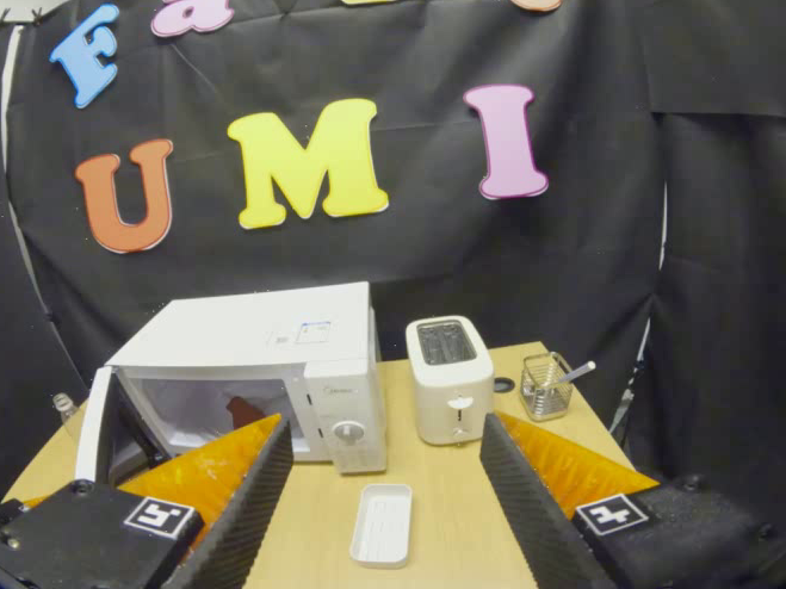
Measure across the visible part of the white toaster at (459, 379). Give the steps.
Real span ≈ 12.3 cm
Edges: (413, 385), (493, 375)
Span in pixels = √((493 - 413)² + (385 - 375)²) = 81 px
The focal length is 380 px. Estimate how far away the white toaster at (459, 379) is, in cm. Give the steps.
Distance from the camera = focal length × real span / span in pixels = 380 × 12.3 / 81 = 57.7 cm
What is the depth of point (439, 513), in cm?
44.5
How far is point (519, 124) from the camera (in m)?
0.78
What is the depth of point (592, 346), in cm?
97.8
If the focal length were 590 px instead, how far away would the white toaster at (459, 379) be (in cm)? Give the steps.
Distance from the camera = focal length × real span / span in pixels = 590 × 12.3 / 81 = 89.6 cm
